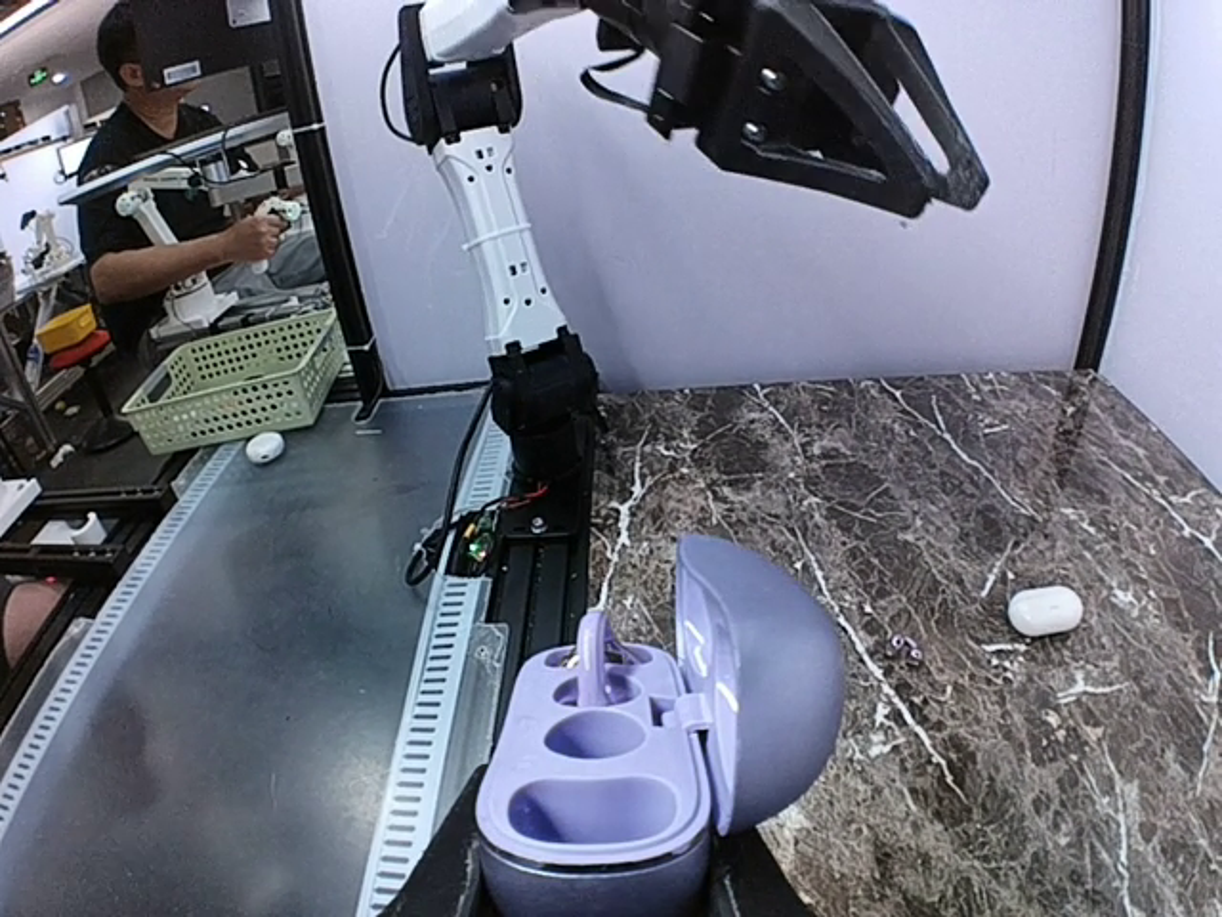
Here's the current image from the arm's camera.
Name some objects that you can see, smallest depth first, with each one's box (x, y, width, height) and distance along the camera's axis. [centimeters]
1. white computer mouse: [1008, 586, 77, 52]; 40.3 cm
2. white computer mouse: [246, 432, 38, 34]; 72.0 cm
3. light green plastic basket: [122, 309, 224, 146]; 74.6 cm
4. red stool: [50, 331, 86, 122]; 85.5 cm
5. yellow container: [36, 304, 61, 49]; 228.5 cm

